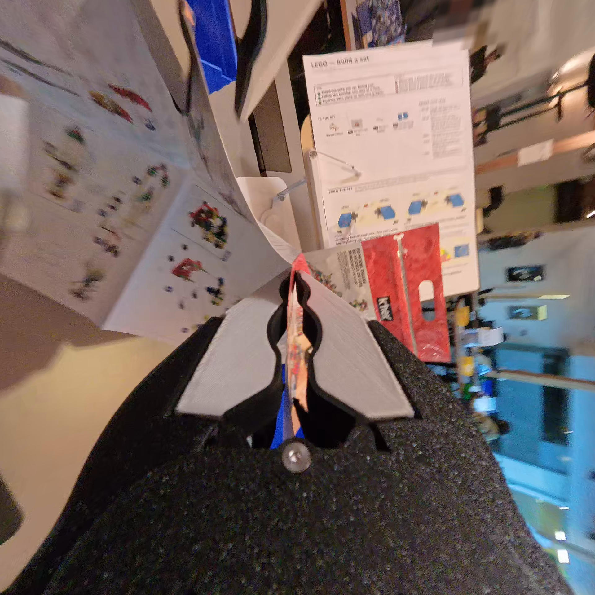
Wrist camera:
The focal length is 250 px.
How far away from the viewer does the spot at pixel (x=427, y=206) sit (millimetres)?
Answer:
About 458 millimetres.
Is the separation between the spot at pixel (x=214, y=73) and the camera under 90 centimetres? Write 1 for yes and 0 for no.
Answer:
1
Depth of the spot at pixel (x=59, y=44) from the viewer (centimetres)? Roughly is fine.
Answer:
About 11 centimetres.
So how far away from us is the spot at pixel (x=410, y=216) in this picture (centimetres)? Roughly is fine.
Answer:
About 46 centimetres.
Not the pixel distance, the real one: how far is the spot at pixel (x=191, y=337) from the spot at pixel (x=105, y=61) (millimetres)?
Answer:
About 120 millimetres.
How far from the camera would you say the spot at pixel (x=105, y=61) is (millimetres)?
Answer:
About 103 millimetres.
